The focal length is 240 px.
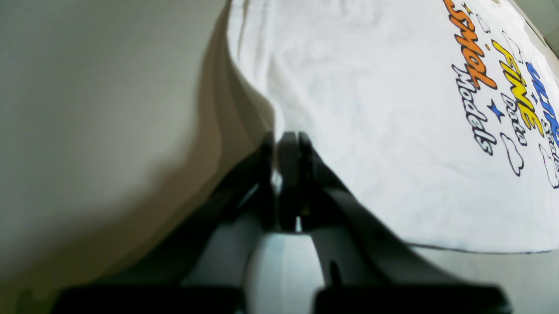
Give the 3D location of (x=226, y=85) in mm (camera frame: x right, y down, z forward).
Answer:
(-33, -43, 137)

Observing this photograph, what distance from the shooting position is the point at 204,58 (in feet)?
0.45

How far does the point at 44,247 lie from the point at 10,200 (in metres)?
0.02

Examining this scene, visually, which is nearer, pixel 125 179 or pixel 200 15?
pixel 125 179

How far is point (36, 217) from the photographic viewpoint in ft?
0.30

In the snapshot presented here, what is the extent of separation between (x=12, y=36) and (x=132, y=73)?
0.05 metres

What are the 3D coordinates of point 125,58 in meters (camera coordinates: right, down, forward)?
(-0.082, -0.052, 0.121)

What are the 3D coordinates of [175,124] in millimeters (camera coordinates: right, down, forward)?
(-56, -18, 122)

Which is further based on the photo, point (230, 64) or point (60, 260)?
point (230, 64)

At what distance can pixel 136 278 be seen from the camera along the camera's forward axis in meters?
0.05

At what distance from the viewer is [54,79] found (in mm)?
106

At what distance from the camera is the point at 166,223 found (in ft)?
0.35

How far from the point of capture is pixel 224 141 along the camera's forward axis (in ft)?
0.42

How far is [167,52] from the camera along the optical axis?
131mm

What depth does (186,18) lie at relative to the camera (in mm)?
141

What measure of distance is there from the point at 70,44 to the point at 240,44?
0.281 feet

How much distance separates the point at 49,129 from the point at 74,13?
0.06 metres

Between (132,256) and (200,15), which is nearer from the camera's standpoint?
(132,256)

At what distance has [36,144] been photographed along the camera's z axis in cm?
9.7

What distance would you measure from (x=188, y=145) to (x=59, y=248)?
2.52 inches

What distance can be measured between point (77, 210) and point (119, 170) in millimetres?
22
